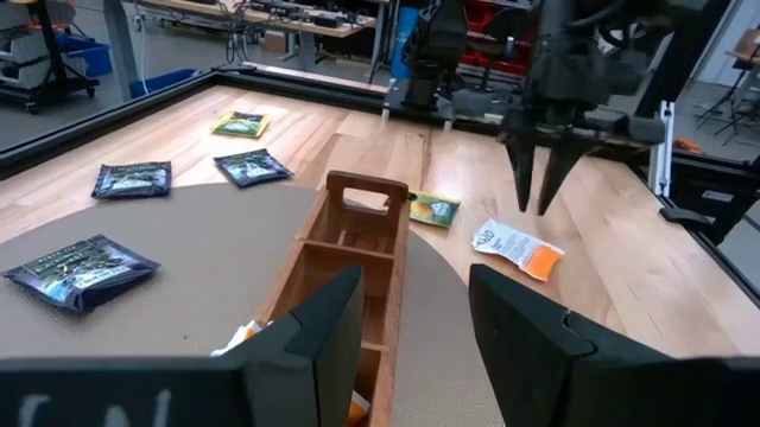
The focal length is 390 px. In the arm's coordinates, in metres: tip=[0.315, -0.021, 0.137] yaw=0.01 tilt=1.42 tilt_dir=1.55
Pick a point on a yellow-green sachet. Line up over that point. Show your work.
Yellow-green sachet: at (434, 210)
Spot straight below the gripper: below the image
Gap right in the image ≈ 0.065 m
Gap up in the image ≈ 0.281 m
Image right, in the arm's axes = (cos(yaw), sin(yaw)) = (cos(0.01), sin(0.01)) = (1.000, 0.010)
Image up, in the arm's axes = (-sin(yaw), cos(yaw)) = (-0.010, 1.000)
Move = gap right * image right + gap up * image up = 0.065 * (1.000, 0.010) + 0.281 * (-0.010, 1.000) = (0.062, 0.282) m
Target = tip + move = (0.315, -0.021) + (0.062, 0.282) = (0.377, 0.261) m
Distance to move = sqrt(0.062^2 + 0.282^2) = 0.289 m
Lined up before the move (within 0.02 m)? 0.289 >= 0.02, so no
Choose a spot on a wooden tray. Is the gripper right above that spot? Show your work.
Wooden tray: at (358, 254)
Spot straight below the gripper: below the image
Gap right in the image ≈ -0.014 m
Gap up in the image ≈ 0.134 m
Image right, in the arm's axes = (cos(yaw), sin(yaw)) = (cos(0.01), sin(0.01)) = (1.000, 0.010)
Image up, in the arm's axes = (-sin(yaw), cos(yaw)) = (-0.010, 1.000)
Move = gap right * image right + gap up * image up = -0.014 * (1.000, 0.010) + 0.134 * (-0.010, 1.000) = (-0.015, 0.134) m
Target = tip + move = (0.315, -0.021) + (-0.015, 0.134) = (0.300, 0.113) m
Distance to move = sqrt((-0.015)^2 + 0.134^2) = 0.135 m
Lined up (within 0.02 m)? 0.135 >= 0.02, so no
